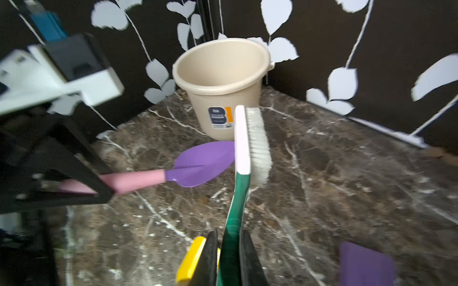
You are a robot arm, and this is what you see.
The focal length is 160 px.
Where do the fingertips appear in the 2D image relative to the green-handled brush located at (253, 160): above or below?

below

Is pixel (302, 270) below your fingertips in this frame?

yes

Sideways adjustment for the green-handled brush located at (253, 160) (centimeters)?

right by 2.0

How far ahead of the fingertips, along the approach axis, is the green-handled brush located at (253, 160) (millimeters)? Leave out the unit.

46

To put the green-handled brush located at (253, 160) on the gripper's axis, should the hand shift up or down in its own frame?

up

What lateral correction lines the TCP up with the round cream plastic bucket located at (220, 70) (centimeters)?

left by 2.2

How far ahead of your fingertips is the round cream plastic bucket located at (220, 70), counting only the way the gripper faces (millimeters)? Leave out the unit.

430

